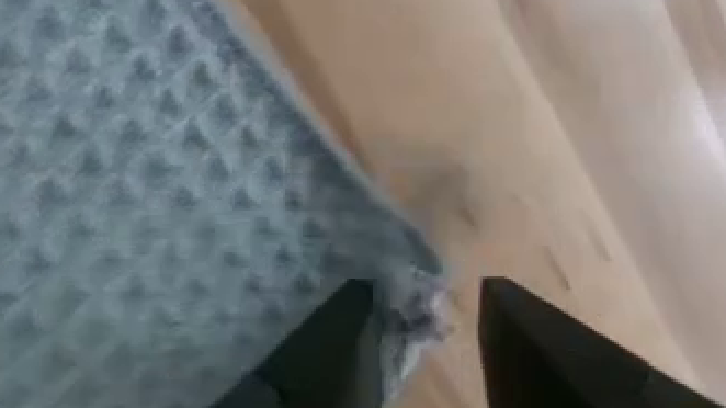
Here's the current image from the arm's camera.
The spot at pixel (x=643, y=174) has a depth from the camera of 0.174 m.
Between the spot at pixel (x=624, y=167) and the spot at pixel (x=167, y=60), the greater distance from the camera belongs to the spot at pixel (x=624, y=167).
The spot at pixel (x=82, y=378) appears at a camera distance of 0.118 m.
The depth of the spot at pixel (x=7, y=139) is 0.108 m.
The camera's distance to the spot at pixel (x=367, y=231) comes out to 0.141 m.
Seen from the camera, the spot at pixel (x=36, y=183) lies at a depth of 0.111 m.
